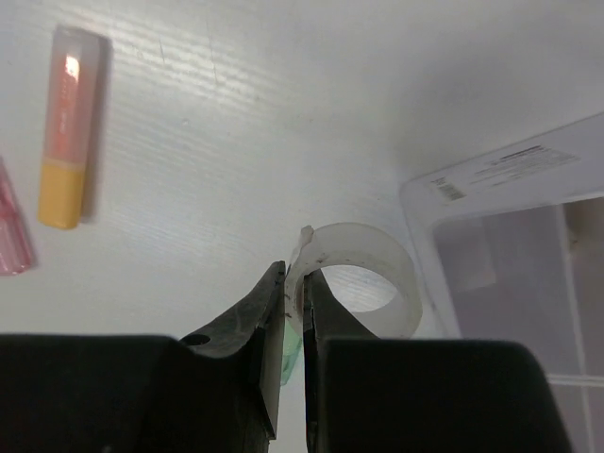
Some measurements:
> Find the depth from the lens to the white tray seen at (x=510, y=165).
The camera is 19.6cm from the white tray seen at (x=510, y=165).
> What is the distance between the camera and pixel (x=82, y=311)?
26.9cm or so.
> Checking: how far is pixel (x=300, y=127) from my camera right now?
About 22.1cm from the camera.
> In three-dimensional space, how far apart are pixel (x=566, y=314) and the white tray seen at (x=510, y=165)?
It comes to 8.1cm.
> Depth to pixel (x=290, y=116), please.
I'd estimate 21.8cm.
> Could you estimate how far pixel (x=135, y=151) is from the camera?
Approximately 22.6cm.
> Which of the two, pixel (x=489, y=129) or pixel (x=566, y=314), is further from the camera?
Looks like pixel (x=489, y=129).
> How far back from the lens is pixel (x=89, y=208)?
Around 23.9cm.
